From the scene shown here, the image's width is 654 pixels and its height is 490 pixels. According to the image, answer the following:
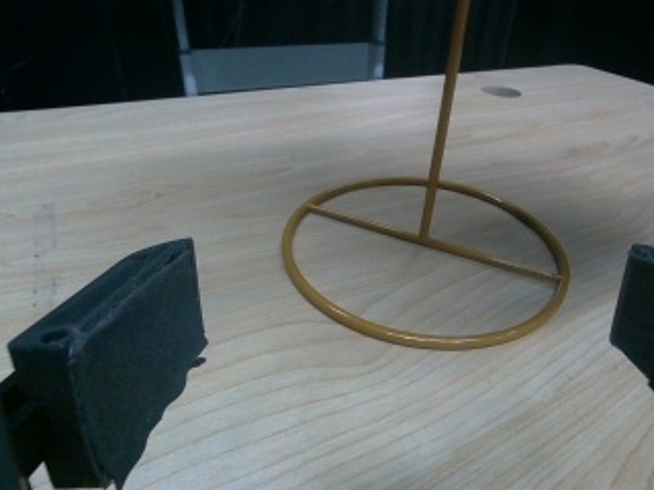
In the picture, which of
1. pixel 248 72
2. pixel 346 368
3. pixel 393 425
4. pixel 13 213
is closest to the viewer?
pixel 393 425

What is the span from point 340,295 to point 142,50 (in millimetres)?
1564

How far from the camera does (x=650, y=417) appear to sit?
158 mm

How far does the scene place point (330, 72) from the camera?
177.1 centimetres

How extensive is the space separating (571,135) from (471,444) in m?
0.363

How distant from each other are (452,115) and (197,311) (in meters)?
0.406

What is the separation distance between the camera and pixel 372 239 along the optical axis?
25.5 centimetres

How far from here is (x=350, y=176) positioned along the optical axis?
0.323m

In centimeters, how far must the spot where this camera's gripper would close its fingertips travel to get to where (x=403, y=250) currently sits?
13.8

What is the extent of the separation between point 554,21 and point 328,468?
1.618 metres

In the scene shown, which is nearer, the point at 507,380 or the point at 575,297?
the point at 507,380

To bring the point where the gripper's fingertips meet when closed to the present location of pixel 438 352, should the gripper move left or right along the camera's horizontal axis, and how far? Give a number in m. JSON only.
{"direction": "right", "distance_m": 0.027}

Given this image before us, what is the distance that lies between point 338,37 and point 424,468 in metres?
1.969

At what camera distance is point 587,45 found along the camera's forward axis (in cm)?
138.2

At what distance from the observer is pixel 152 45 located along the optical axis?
1501mm

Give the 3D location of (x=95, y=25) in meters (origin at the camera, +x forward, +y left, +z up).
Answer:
(1.364, 0.683, 0.652)

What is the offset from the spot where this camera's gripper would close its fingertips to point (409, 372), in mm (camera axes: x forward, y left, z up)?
(66, -13, -45)

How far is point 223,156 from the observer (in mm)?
347

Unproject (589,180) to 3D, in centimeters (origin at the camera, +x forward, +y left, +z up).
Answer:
(32.8, -20.5, 5.0)

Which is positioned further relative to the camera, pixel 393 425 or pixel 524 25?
pixel 524 25

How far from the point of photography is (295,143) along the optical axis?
371 millimetres

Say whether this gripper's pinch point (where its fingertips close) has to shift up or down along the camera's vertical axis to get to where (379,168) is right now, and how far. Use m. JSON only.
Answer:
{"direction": "up", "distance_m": 0.065}

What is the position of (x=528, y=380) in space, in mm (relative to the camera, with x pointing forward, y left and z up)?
(173, -82, -55)

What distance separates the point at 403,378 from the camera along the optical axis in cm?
17.4

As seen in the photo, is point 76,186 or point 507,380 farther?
point 76,186

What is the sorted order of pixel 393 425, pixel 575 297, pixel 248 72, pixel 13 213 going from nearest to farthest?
pixel 393 425 → pixel 575 297 → pixel 13 213 → pixel 248 72

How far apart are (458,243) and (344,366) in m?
0.112
